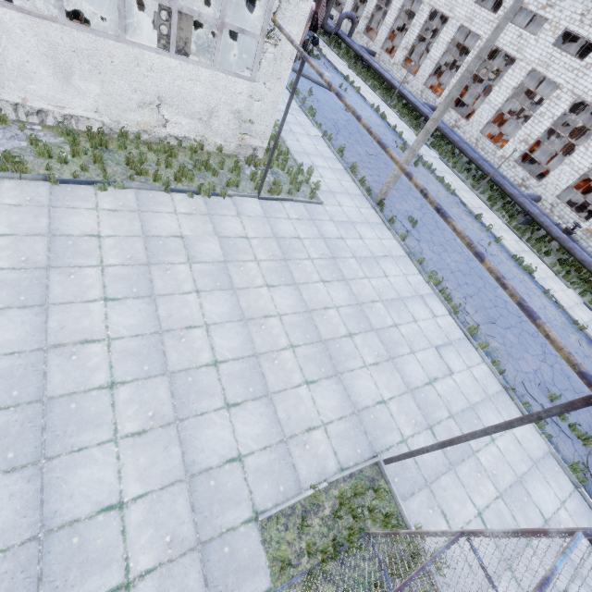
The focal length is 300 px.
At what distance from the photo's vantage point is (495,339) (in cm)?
1148

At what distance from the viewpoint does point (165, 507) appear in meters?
4.91

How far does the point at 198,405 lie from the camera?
6.03 metres

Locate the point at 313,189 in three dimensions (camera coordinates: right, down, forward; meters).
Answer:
(0.71, -4.44, 12.29)

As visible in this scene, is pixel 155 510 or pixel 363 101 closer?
pixel 155 510

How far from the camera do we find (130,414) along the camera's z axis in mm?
5496

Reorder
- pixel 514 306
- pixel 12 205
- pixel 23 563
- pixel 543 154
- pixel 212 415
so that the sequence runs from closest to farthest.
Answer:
pixel 23 563
pixel 212 415
pixel 12 205
pixel 514 306
pixel 543 154

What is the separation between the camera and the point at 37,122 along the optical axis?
9.03 m

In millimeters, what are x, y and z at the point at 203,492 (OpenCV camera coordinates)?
(-1624, 3468, 5223)

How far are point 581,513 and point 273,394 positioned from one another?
9173mm

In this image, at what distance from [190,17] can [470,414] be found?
14029 millimetres

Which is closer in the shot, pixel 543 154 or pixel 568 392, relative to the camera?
pixel 568 392

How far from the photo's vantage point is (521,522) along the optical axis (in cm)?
723

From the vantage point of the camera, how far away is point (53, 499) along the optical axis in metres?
4.48

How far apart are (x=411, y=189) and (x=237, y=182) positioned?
11.2 meters

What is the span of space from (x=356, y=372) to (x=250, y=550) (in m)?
4.48

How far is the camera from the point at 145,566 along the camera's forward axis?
4.43 metres

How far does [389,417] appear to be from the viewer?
7.58 meters

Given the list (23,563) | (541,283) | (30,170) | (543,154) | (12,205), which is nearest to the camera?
(23,563)

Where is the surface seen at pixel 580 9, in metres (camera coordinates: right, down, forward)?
(19.85, -19.98, 20.66)

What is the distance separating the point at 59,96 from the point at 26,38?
1363mm

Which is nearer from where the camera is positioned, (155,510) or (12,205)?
(155,510)

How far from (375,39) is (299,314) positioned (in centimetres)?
4742
